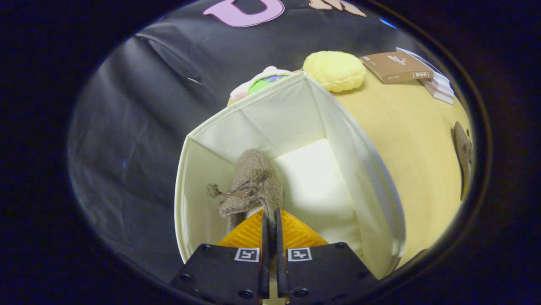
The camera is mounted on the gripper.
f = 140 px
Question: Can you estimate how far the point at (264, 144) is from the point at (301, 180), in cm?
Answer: 9.6 centimeters.

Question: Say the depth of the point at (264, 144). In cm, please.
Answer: 23.4 centimeters.

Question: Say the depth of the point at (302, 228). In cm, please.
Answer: 10.0 centimeters.

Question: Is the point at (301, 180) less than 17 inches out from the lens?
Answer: Yes.

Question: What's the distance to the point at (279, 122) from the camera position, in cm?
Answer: 19.6 centimeters.

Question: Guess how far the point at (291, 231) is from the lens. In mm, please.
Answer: 96 millimeters.

